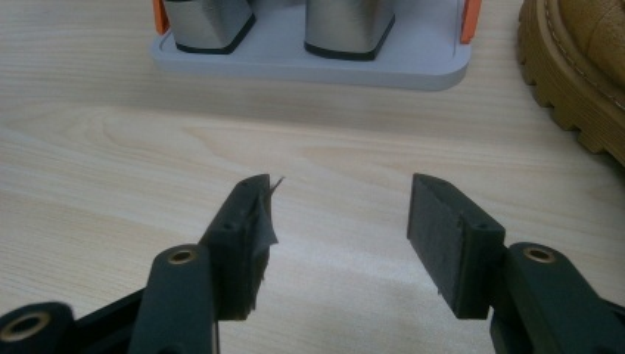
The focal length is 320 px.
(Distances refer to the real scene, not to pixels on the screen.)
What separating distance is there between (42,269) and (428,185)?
206mm

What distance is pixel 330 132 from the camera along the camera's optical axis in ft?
0.638

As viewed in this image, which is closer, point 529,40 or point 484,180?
point 484,180

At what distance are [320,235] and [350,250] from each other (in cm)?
1.6

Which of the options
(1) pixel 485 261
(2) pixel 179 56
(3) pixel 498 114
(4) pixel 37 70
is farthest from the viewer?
(4) pixel 37 70

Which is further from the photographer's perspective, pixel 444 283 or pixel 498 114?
pixel 498 114

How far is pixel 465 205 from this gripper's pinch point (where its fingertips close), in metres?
0.044

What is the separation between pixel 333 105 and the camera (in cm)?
20.6

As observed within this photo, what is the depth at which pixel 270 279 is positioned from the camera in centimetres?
15.1

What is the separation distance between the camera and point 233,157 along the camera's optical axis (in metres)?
0.196

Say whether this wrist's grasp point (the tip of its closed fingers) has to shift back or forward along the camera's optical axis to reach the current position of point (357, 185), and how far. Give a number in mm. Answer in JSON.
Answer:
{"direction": "forward", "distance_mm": 59}

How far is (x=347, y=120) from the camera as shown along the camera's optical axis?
7.76 inches

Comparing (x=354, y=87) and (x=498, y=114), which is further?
(x=354, y=87)

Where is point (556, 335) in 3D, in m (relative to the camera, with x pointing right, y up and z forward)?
(0.036, -0.024, 0.047)

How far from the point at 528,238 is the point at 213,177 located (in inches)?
6.48

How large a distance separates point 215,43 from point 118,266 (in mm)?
161

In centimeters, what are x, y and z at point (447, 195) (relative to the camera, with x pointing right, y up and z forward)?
(3.6, -0.5, 8.6)

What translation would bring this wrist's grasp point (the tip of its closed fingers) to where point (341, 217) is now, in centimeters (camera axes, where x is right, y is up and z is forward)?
(0.6, -1.4, 5.0)

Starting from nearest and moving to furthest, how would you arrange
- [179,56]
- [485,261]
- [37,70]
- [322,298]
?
[485,261] < [322,298] < [179,56] < [37,70]

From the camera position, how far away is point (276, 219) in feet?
0.551

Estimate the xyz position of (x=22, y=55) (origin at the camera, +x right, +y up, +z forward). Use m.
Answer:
(-0.280, 0.118, 0.309)

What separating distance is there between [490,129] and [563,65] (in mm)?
43

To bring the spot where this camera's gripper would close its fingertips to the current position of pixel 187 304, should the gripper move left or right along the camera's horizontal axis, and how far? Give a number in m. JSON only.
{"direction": "left", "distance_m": 0.029}

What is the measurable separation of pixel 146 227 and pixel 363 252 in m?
0.120

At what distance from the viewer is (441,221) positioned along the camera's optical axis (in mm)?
83

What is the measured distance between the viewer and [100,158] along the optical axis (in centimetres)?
21.4

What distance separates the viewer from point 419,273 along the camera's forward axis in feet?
0.465
